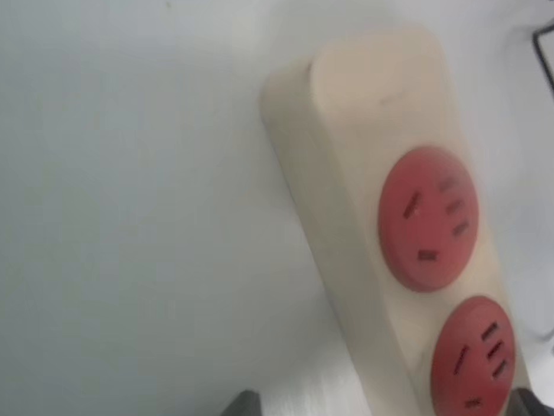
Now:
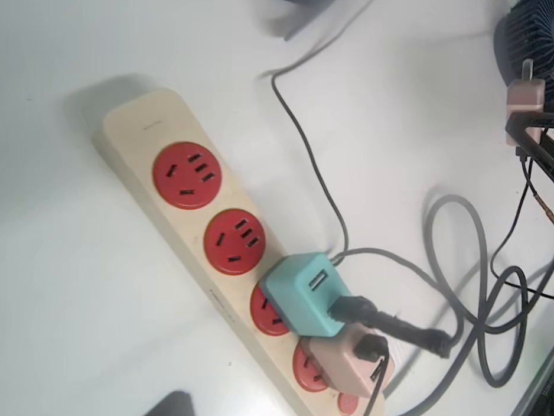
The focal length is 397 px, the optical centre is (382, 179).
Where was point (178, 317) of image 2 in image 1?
out of view
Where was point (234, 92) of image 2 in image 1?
[468, 63]
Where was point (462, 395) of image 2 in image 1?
out of view
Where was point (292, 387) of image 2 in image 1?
out of view
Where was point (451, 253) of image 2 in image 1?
out of view
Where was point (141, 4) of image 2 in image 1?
out of view
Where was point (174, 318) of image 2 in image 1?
out of view
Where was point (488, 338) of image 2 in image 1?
out of view
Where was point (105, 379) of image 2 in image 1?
out of view
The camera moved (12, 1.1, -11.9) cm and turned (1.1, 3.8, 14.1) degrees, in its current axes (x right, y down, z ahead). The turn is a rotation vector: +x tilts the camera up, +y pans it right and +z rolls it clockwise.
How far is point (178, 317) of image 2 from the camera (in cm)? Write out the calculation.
Match in image 1: out of view, so can't triangulate
Depth: about 23.6 cm
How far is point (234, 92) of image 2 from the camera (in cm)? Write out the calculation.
Match in image 1: (468, 63)
Lens distortion: small, but non-square pixels can throw off triangulation
Depth: about 28.5 cm
